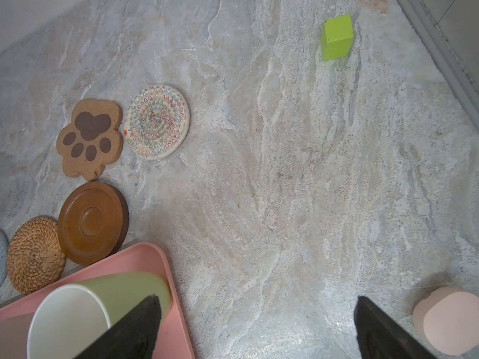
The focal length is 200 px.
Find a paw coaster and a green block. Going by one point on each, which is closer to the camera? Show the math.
Paw coaster: at (89, 140), depth ≈ 31.7 cm
Green block: at (337, 36), depth ≈ 24.0 cm
Comparison: 24.0 < 31.7
Closer to the camera: green block
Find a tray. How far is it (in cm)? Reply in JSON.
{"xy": [143, 256], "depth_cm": 27.5}
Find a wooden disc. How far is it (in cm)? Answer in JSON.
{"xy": [93, 216], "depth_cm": 29.8}
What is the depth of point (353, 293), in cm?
22.6
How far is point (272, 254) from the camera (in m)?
0.25
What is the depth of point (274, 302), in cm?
24.0
